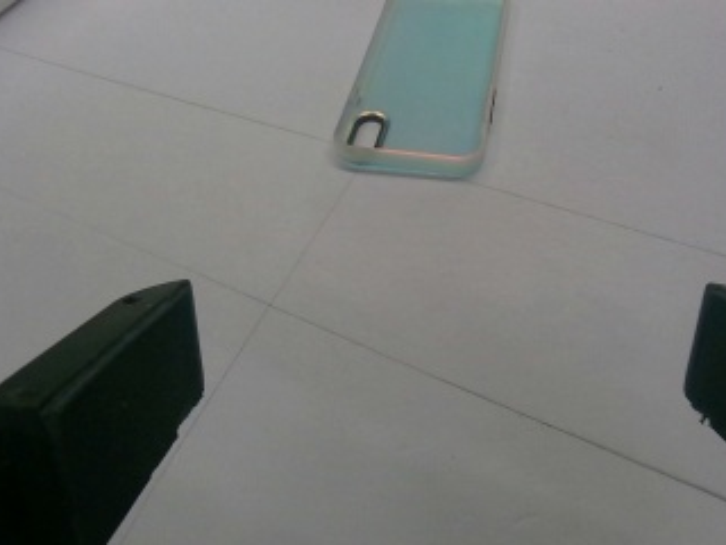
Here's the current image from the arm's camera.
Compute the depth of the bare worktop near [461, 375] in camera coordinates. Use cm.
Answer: Roughly 18.8 centimetres.
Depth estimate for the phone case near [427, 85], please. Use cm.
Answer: Roughly 27.2 centimetres.
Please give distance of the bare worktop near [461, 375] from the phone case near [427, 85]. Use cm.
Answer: Roughly 16.7 centimetres.
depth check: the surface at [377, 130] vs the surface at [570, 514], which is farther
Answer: The surface at [377, 130].
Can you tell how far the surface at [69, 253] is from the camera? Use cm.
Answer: Roughly 25.4 centimetres.
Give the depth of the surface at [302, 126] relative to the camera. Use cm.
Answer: Roughly 27.2 centimetres.
